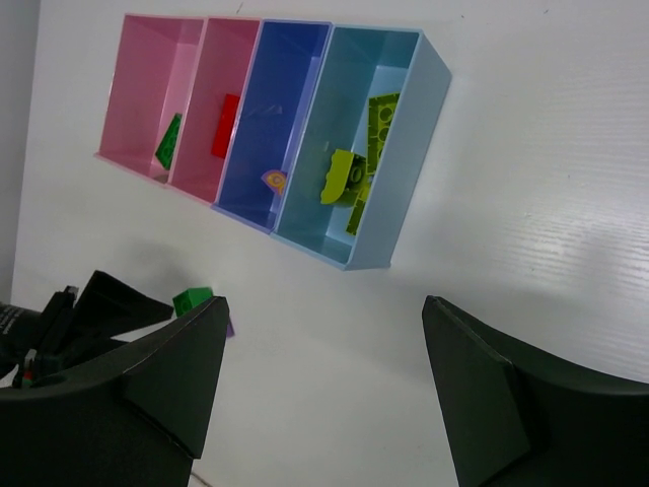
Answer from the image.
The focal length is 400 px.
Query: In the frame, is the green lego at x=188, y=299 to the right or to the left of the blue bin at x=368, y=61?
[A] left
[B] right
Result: A
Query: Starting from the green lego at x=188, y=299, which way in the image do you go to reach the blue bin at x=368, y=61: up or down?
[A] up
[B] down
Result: A
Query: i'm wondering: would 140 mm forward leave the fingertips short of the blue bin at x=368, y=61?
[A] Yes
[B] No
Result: A
